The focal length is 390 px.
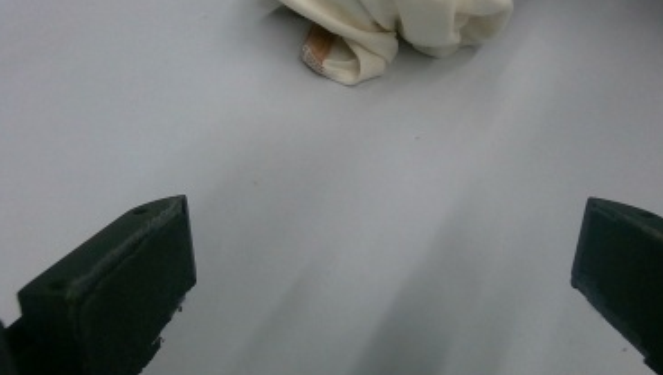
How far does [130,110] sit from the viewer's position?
17.0 centimetres

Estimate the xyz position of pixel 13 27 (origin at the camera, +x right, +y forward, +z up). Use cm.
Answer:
(-15.1, 19.0, 7.6)

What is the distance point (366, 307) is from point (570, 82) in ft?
0.545

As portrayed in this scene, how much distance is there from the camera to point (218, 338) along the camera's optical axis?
5.01 inches

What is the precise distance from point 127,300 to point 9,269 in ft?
0.319

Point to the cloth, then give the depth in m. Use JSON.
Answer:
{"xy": [390, 9], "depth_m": 0.160}

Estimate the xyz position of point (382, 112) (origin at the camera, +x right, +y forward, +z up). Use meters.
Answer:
(0.024, 0.181, 0.035)

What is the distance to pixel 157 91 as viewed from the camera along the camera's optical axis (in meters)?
0.177

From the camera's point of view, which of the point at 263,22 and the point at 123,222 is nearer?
the point at 123,222

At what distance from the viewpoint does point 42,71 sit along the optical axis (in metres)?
0.178

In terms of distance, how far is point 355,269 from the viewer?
0.142 m

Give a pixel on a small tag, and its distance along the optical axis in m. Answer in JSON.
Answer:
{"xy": [319, 49], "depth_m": 0.185}

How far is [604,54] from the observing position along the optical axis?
0.711 ft

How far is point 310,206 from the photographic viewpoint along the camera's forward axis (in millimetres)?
154

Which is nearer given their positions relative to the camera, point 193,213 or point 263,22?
point 193,213

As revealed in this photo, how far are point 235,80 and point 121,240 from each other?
129 millimetres

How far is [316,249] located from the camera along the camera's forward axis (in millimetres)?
145

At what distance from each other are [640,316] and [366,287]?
8.7 centimetres

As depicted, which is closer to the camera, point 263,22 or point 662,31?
point 263,22
